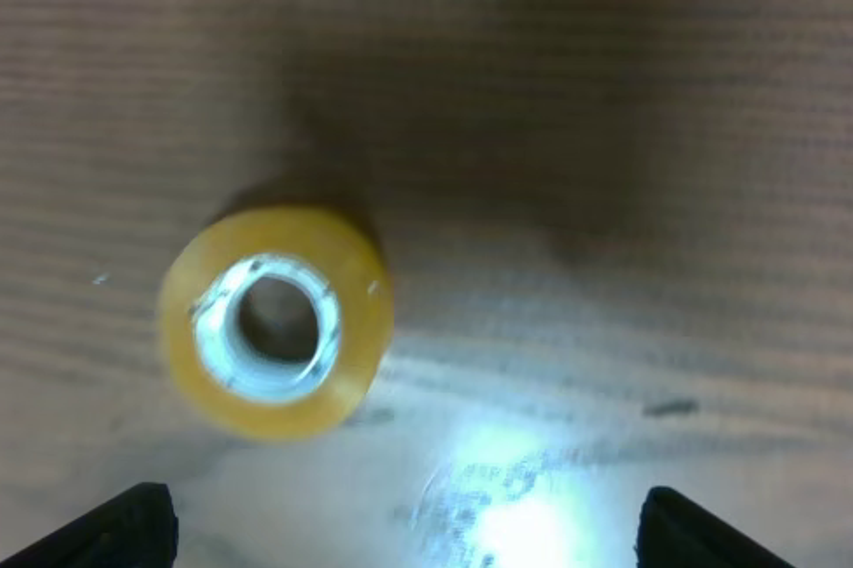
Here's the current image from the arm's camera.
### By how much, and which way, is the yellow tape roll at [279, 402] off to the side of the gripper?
Left 1.1 inches.

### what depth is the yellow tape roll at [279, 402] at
About 5.5 inches.

